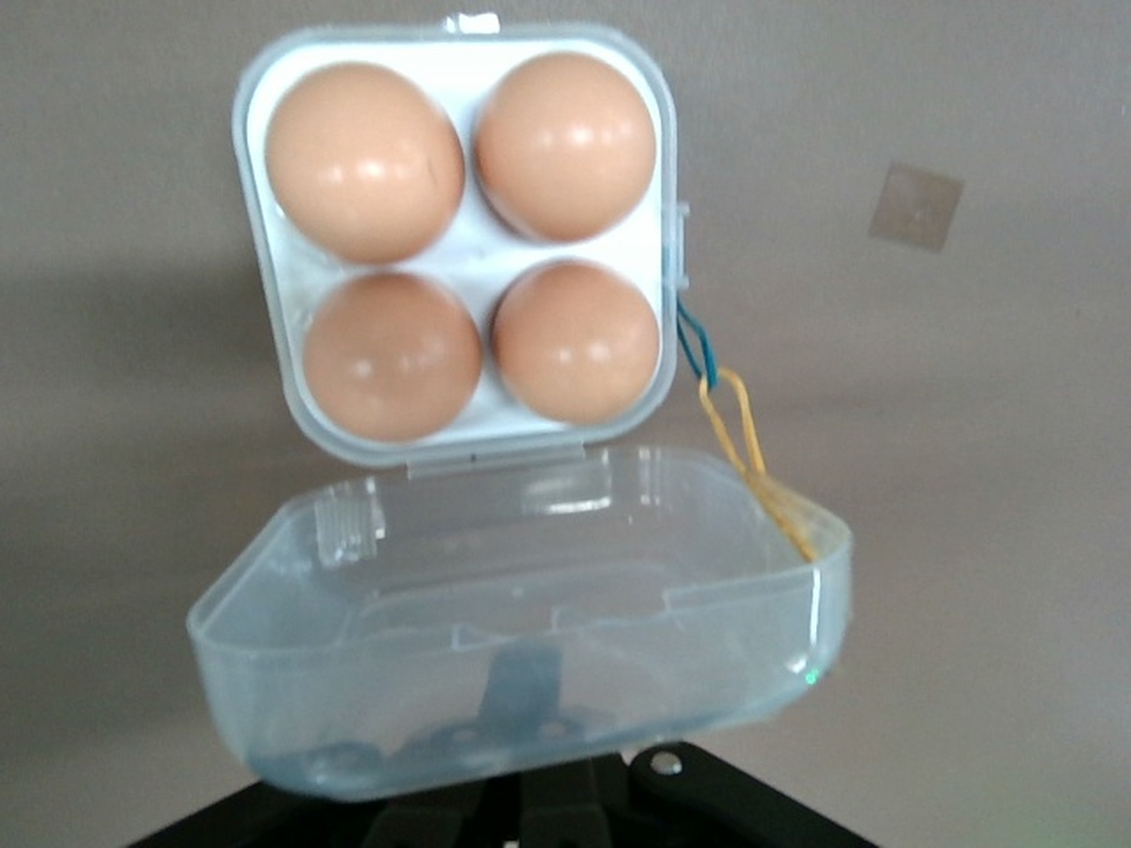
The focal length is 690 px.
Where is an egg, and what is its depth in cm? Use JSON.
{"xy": [363, 154], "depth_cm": 13.7}
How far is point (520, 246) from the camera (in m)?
0.17
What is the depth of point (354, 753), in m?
0.10
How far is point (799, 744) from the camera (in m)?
0.30
